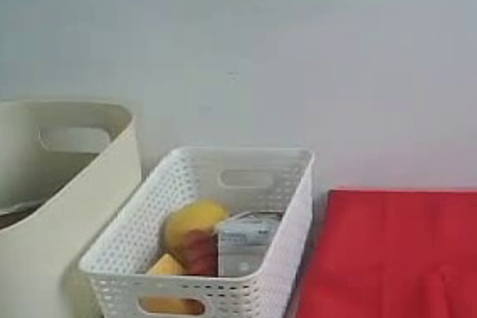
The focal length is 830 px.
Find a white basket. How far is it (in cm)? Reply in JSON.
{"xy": [262, 179], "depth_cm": 80.5}
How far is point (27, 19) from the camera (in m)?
0.762
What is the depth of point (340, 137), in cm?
77.7
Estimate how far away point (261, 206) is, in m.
0.809
